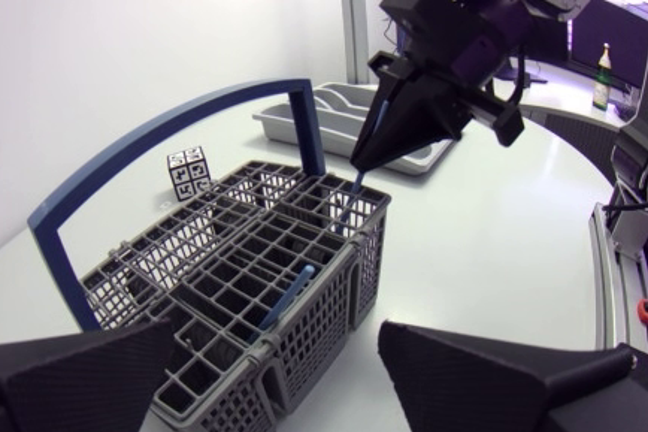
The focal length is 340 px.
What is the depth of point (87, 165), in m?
0.139
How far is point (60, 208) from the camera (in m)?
0.126
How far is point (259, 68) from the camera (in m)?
0.940
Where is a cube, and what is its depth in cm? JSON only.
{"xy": [188, 169], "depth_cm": 49.8}
